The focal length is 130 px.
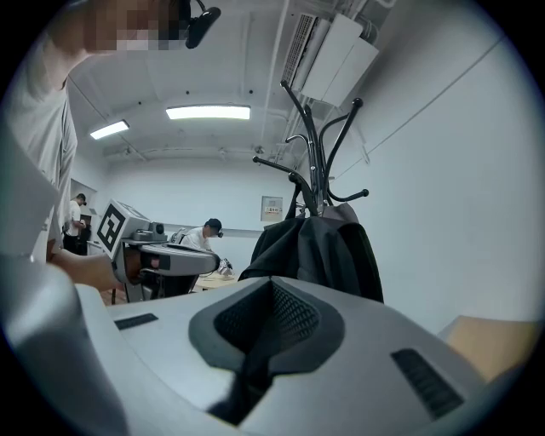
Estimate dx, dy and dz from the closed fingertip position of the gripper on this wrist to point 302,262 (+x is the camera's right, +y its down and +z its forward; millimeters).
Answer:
(50, 17, 71)

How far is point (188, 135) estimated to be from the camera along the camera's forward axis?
6.839 feet

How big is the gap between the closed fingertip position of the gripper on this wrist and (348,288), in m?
0.11

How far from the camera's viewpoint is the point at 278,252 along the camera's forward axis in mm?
218

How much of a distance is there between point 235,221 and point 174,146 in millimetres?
2190

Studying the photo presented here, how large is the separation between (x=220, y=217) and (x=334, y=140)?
2.40 m

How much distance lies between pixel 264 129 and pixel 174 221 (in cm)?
245.5

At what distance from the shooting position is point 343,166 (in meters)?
1.49

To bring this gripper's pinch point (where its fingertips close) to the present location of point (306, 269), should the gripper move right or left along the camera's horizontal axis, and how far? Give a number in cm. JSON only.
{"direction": "right", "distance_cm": 5.3}

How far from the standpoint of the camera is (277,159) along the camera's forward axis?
2.70 metres

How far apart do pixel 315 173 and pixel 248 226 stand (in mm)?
2301

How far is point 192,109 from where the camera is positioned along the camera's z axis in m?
1.23

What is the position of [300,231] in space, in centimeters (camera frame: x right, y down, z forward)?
(4.9, 3.0, 22.9)

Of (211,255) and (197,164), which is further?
(197,164)

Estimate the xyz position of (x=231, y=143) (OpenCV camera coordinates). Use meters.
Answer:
(-0.853, -1.458, 2.368)

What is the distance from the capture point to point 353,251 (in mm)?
164

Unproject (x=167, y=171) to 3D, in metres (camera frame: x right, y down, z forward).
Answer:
(-2.434, -0.997, 2.395)

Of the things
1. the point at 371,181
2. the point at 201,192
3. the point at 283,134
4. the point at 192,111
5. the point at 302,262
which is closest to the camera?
the point at 302,262

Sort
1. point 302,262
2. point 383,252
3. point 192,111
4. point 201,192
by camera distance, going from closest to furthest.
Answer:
point 302,262 → point 383,252 → point 192,111 → point 201,192

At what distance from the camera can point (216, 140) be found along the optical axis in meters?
2.28

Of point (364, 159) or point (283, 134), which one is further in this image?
point (283, 134)

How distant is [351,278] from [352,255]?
36mm

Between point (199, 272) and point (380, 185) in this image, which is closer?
point (199, 272)

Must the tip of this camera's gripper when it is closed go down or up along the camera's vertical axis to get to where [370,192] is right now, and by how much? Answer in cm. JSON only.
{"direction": "up", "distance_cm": 28.0}

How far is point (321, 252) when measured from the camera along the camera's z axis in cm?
17.5

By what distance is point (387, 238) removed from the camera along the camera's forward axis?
0.89 m

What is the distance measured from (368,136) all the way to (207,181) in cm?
282.8
